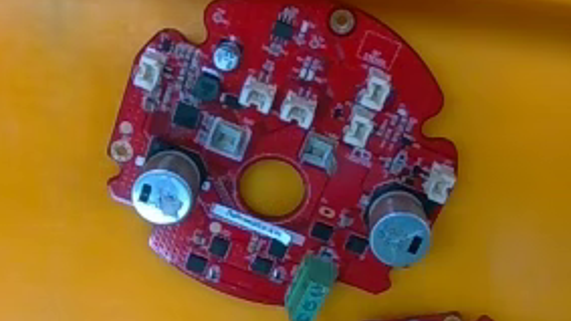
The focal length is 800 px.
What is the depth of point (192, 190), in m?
0.21
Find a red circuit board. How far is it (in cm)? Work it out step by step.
Location: (315, 63)
Endpoints: (129, 79), (435, 215)
Span in the image = √((435 − 129)² + (215 − 79)²) = 335 px
Real span ≈ 9.1 cm
Distance from the camera = focal length × real span / span in the image = 800 × 9.1 / 335 = 21.7 cm
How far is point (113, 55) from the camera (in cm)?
21.3
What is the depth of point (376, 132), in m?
0.21
